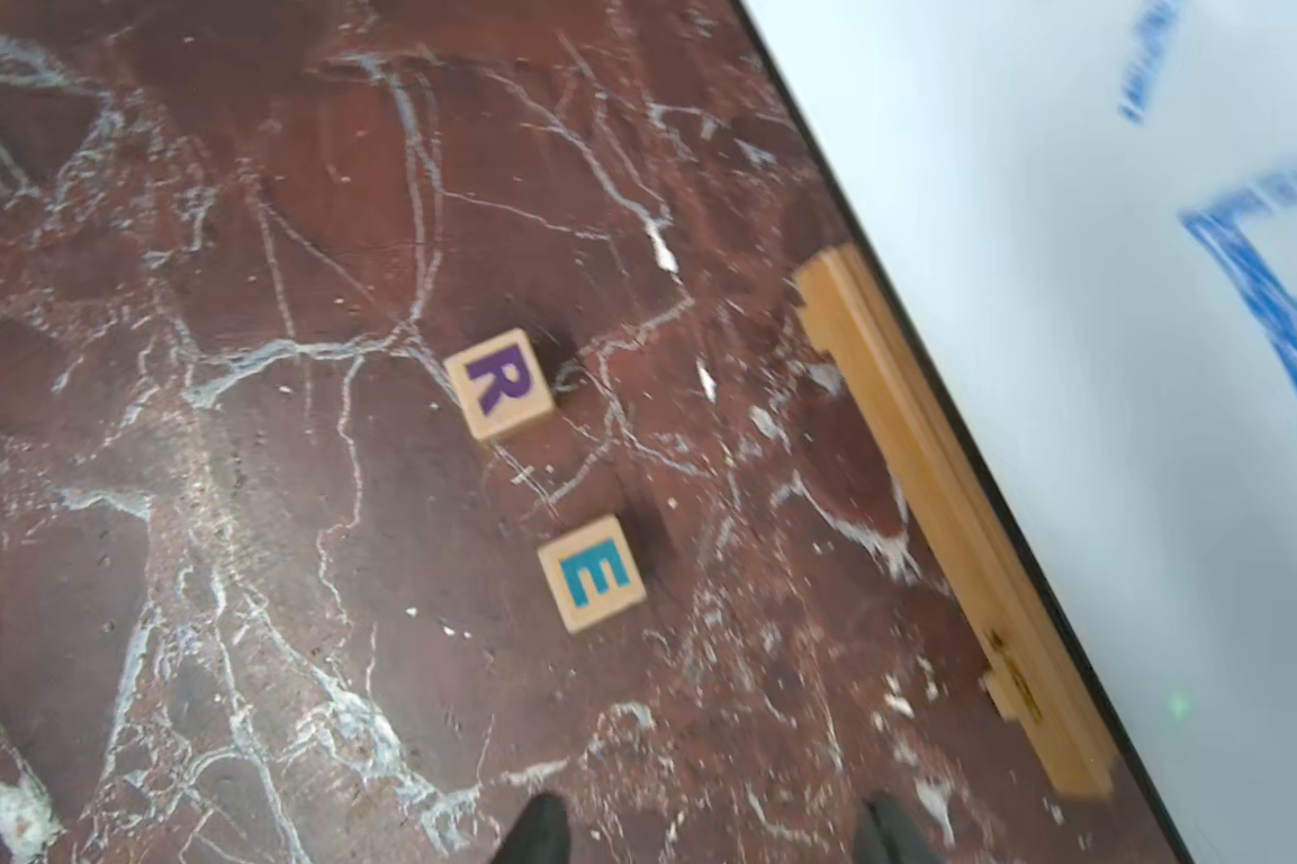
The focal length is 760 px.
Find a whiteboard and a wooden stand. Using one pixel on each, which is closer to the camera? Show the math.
Whiteboard: pixel (1295, 61), depth: about 16.7 cm
Wooden stand: pixel (1033, 680), depth: about 25.3 cm
Comparison: 16.7 < 25.3
Closer: whiteboard
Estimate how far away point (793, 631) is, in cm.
30.1
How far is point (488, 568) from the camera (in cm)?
28.7
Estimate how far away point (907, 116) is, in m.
0.239
